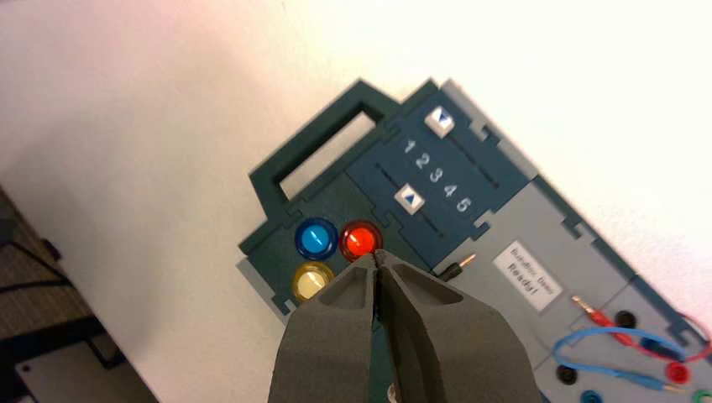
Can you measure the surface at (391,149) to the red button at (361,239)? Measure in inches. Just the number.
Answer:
2.9
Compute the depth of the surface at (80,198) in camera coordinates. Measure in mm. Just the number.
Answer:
384
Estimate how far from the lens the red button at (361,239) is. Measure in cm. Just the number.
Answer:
26.2
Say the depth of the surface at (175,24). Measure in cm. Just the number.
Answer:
39.7
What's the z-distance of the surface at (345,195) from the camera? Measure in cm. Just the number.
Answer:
27.4
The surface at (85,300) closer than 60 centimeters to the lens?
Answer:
yes
